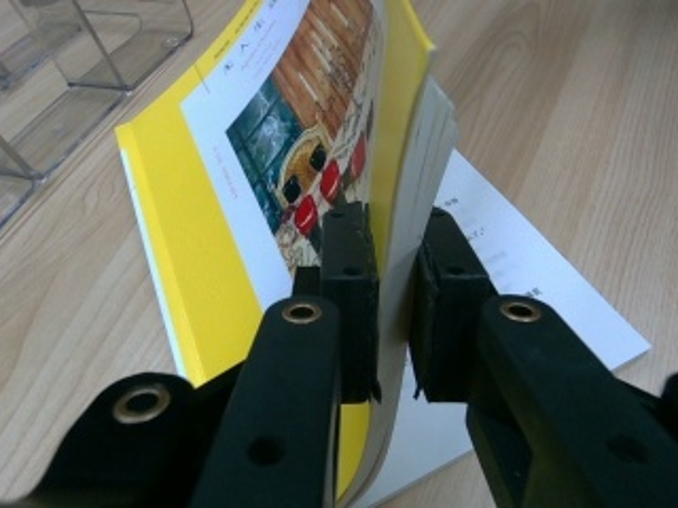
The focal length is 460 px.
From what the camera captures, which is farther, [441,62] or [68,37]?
[68,37]

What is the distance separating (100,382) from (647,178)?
9.56 inches

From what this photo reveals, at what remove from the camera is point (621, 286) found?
17.0 centimetres

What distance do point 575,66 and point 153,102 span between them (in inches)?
9.49

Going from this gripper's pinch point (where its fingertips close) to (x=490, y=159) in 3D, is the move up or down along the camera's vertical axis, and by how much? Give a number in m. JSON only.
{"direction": "up", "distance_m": 0.047}

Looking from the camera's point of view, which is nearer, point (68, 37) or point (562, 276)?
point (562, 276)

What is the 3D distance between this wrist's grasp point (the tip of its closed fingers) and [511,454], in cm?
5.2

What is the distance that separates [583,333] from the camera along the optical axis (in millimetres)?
161

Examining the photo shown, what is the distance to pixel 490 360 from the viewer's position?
0.233ft

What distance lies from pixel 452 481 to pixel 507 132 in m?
0.165

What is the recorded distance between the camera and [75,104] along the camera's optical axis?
0.293 metres

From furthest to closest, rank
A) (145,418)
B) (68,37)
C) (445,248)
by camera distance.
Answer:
(68,37), (445,248), (145,418)

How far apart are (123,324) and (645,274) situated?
0.208 meters

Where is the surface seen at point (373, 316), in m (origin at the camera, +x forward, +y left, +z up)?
(0.084, -0.006, -0.011)

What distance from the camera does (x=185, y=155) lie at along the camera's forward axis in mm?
239

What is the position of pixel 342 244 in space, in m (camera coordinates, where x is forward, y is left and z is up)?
(0.095, -0.001, 0.002)

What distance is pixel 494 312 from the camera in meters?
0.075

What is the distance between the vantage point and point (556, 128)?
0.223 m

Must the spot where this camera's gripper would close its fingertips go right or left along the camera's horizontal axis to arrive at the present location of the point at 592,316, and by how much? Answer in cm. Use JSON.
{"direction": "right", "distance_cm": 8.0}

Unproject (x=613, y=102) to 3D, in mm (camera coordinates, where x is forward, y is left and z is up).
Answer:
(229, -140, 77)

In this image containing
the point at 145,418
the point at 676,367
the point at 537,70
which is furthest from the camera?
the point at 537,70

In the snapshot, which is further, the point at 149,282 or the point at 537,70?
the point at 537,70

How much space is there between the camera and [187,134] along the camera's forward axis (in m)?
0.245

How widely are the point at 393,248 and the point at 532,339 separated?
0.030m

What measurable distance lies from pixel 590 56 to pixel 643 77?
3.1 centimetres

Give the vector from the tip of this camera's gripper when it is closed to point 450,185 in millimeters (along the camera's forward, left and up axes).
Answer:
(99, -38, 34)

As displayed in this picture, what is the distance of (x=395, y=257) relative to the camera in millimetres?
88
